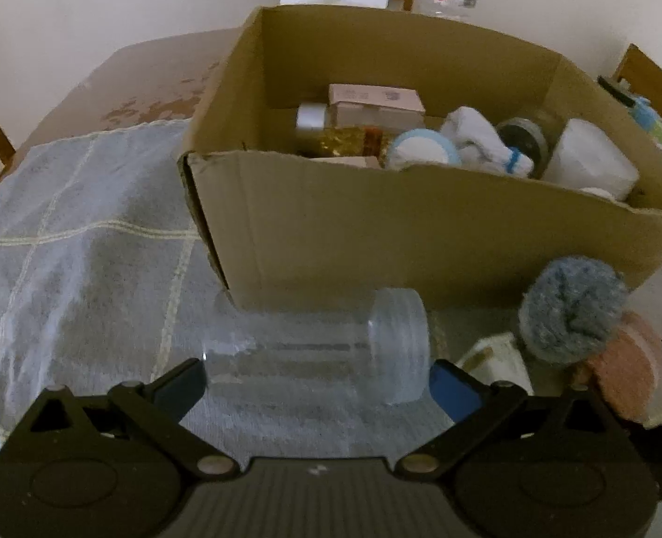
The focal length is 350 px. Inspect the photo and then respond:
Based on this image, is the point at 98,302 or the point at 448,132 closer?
the point at 98,302

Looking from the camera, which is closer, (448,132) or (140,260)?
(140,260)

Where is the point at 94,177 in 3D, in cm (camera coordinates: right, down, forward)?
(-20.4, -8.1, 24.4)

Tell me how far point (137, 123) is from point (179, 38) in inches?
12.13

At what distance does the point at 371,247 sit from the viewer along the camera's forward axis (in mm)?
134

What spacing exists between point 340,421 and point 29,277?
237 mm

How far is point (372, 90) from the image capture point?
10.85 inches

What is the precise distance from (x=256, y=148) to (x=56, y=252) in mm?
168

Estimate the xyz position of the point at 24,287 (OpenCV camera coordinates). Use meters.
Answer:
(-0.220, 0.011, 0.178)

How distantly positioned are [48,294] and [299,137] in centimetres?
21.0

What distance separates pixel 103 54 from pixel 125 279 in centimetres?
121.9

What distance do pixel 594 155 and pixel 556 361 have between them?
15.2cm

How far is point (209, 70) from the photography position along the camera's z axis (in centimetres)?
37.2

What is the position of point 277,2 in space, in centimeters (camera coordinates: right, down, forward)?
(-15.4, -81.2, 82.1)

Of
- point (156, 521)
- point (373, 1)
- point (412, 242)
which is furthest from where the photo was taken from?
point (373, 1)

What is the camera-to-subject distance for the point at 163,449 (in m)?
0.060

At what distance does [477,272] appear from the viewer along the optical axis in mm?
149

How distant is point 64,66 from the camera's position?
844mm

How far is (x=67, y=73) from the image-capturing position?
0.872 m

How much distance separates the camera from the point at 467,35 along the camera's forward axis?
236 millimetres

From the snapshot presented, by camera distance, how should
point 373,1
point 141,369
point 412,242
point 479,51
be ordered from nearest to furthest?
1. point 412,242
2. point 141,369
3. point 479,51
4. point 373,1

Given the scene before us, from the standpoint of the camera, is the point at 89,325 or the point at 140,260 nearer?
the point at 89,325

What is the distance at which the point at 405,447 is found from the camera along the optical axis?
0.150 m
